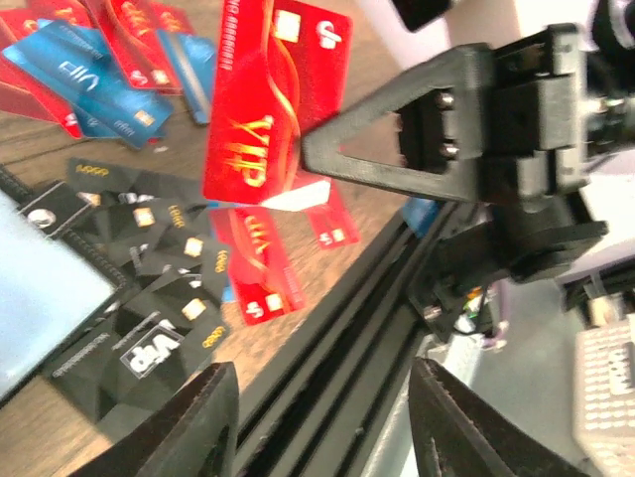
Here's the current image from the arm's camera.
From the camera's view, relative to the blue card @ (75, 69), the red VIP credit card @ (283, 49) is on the right.
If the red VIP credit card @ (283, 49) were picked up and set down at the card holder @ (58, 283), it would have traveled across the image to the left.
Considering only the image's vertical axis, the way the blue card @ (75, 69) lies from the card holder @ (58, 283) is up.
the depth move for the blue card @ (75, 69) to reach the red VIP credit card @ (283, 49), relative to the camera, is closer
